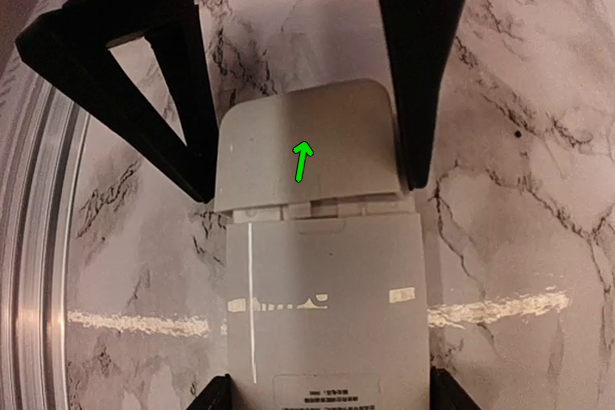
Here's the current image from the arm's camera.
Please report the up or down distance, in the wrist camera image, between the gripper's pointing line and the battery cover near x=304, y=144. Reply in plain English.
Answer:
Estimate: 0.061 m up.
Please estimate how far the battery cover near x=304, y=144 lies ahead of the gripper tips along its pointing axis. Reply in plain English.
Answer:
Roughly 0.035 m.
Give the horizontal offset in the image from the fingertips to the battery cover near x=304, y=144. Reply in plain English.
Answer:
Should be 0.007 m to the left.
